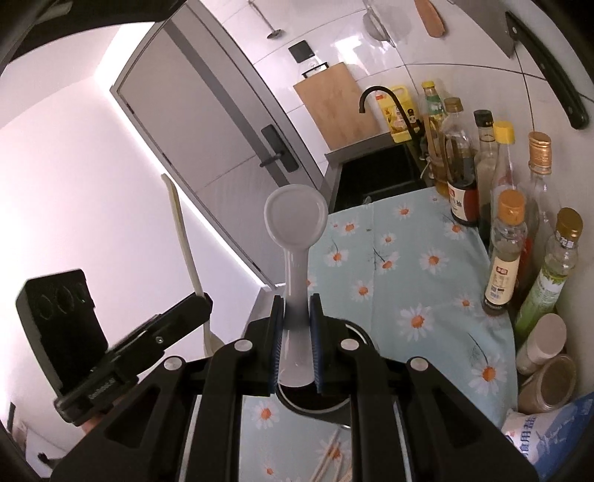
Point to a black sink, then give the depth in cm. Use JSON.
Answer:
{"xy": [382, 174], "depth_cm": 93.7}

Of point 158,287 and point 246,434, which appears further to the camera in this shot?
point 158,287

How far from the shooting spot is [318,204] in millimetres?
123

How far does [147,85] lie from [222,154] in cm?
72.2

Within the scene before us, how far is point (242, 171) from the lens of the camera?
126.4cm

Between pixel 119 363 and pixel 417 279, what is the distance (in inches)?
17.11

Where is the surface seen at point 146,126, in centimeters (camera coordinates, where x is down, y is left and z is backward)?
(-79.4, 98.4, -112.2)

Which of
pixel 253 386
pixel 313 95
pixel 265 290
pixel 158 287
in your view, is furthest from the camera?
pixel 265 290

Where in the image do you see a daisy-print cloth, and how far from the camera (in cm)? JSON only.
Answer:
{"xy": [420, 282], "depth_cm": 36.8}

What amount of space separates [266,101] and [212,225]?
100.6 cm

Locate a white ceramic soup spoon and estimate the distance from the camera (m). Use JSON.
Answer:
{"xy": [295, 222], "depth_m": 0.122}

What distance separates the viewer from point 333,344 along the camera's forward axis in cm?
8.3

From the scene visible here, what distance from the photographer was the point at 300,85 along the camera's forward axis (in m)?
0.810

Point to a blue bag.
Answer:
(550, 430)

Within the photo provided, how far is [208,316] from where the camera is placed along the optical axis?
0.131m

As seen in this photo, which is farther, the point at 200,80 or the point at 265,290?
the point at 265,290

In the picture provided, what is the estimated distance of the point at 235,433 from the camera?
0.147 ft

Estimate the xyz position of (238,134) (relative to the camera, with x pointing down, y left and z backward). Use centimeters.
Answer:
(-60.3, 30.4, -109.6)

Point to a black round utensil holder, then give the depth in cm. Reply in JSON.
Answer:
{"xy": [327, 404], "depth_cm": 16.1}

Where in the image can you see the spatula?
(182,229)

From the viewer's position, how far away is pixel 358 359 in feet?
0.234

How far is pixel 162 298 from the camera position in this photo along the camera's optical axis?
1240 millimetres

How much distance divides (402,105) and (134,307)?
1.696m
